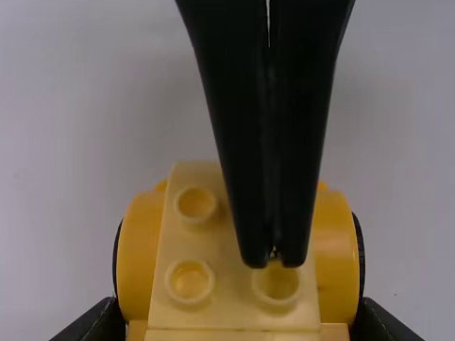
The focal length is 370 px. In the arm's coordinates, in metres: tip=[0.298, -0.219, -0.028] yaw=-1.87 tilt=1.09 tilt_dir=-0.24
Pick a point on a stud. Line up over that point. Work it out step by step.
Stud: at (279, 282)
Spot straight below the gripper: (233, 320)
Error right in the image ≈ 0.012 m
Error up in the image ≈ -0.002 m
Image right, in the arm's axes = (cos(yaw), sin(yaw)) = (cos(-1.87), sin(-1.87)) = (-0.295, -0.956)
Image up, in the arm's axes = (-sin(yaw), cos(yaw)) = (0.956, -0.295)
Move = error right · image right + error up · image up = 0.012 · (-0.295, -0.956) + (-0.002) · (0.956, -0.295) = (-0.005, -0.011) m
New position = tip + move = (0.298, -0.219) + (-0.005, -0.011) = (0.293, -0.230) m
Distance to move = √((-0.005)² + (-0.011)²) = 0.012 m
Lined up to begin with (within 0.02 m)? 0.012 < 0.02, so yes
